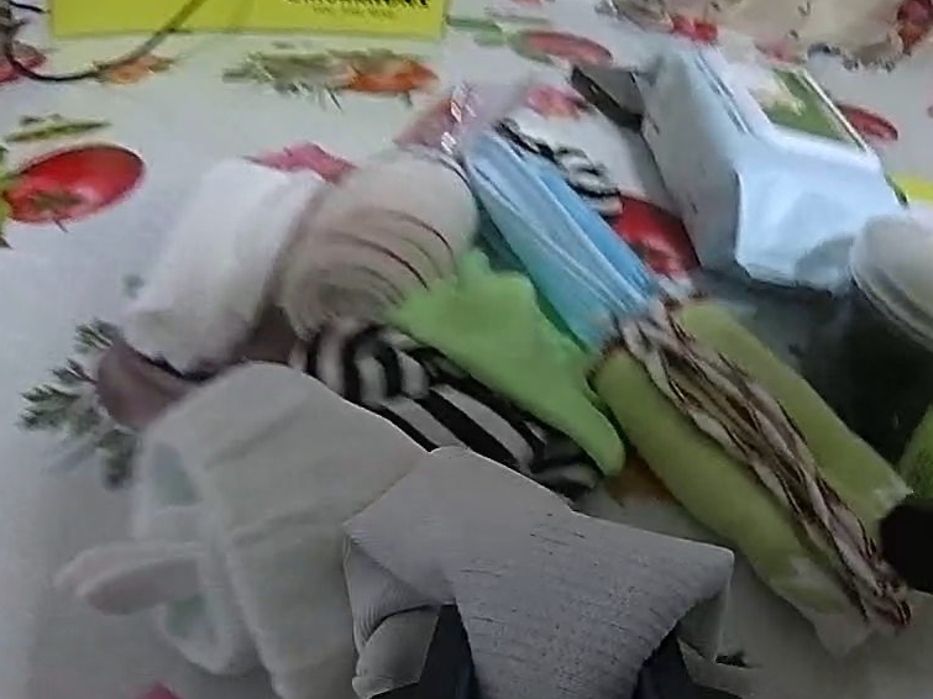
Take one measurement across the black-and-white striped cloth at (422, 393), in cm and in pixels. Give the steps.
Real span ≈ 8.1 cm
Edges: (319, 331), (586, 493)
Apparent span = √((586 - 319)² + (493 - 331)²) = 312 px
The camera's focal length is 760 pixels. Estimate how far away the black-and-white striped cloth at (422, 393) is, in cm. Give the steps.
Distance from the camera = focal length × real span / apparent span = 760 × 8.1 / 312 = 19.7 cm
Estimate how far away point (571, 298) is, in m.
0.242
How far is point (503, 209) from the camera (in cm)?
24.4
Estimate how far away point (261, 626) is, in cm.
12.8
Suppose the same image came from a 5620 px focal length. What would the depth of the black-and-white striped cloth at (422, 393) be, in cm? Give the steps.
Distance from the camera = focal length × real span / apparent span = 5620 × 8.1 / 312 = 145.9 cm
